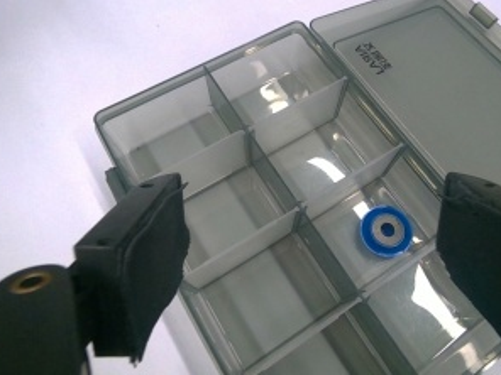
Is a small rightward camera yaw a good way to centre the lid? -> yes
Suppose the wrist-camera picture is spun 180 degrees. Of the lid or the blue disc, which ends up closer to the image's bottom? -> the lid
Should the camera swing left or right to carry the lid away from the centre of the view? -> left
